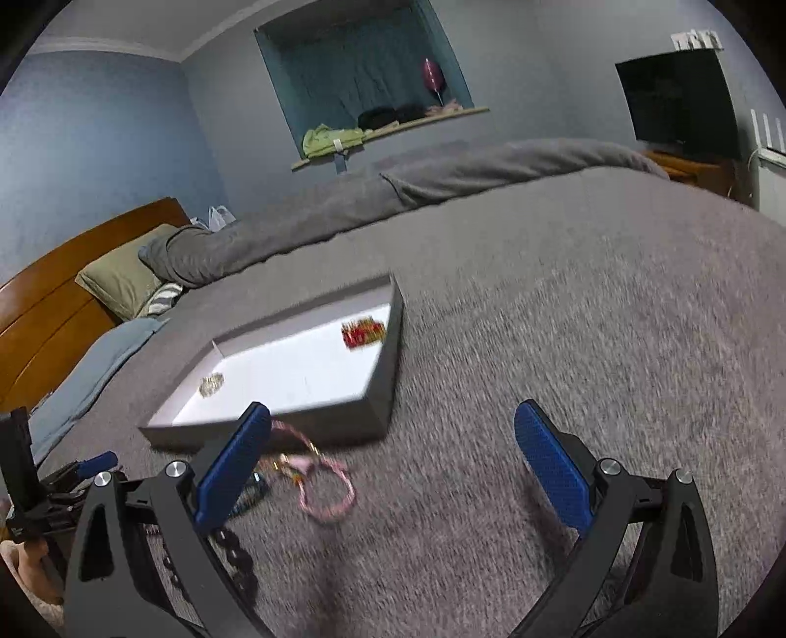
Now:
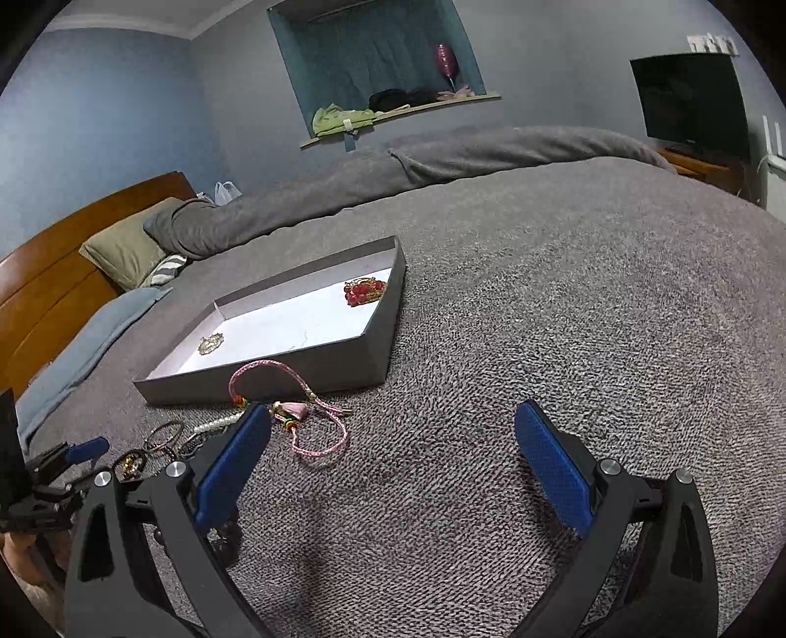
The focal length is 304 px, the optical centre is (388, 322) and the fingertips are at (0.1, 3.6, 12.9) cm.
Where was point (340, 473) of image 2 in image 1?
[348, 528]
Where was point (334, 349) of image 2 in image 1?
[335, 409]
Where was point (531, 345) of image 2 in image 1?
[531, 394]
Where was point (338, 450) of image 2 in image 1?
[346, 506]
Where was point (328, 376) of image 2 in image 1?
[331, 430]
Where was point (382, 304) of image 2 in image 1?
[382, 356]
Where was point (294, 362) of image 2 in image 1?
[295, 419]
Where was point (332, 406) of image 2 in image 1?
[337, 461]
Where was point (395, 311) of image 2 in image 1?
[394, 356]
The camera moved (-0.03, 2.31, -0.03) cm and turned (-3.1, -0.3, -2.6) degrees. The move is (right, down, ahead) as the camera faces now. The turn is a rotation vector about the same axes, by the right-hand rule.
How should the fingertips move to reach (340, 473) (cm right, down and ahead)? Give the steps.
Match in image 1: (348, 528)
Lens distortion: too large to triangulate
Depth by eye ≈ 13.5 cm
Right of the camera ≈ -2.4 cm
Down from the camera ≈ 7.5 cm
From the fingertips = (right, down, depth) - fingertips = (-2.4, 7.5, 13.5) - (0.1, 3.6, 12.9) = (-2.5, 3.9, 0.6) cm
Is that point where the fingertips would close? no
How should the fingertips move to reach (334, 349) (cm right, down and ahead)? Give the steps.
Match in image 1: (335, 409)
Lens distortion: small
Corrected for the turn = (335, 409) rotated by (3.1, 0.3, 2.6) degrees = (334, 389)
Parallax in y = 389 - 349 = 40 px
Pixels from centre = 389 - 322 = 67 px
Depth = (focal length * move down - pixels from centre * move ahead) / parallax = (304 * 2.31 - 67 * (-0.03)) / 40 = (702.24 - (-2.01)) / 40 = 704.25 / 40 = 17.6 cm
Right of the camera = (x - centre x) * depth / focal length = (334 - 388) * 17.6 / 304 = -3.1 cm
Down from the camera = (y - centre y) * depth / focal length = (349 - 322) * 17.6 / 304 = 1.6 cm
From the fingertips = (right, down, depth) - fingertips = (-3.1, 1.6, 17.6) - (0.1, 3.6, 12.9) = (-3.2, -2.0, 4.7) cm
Is that point where the fingertips would close? no
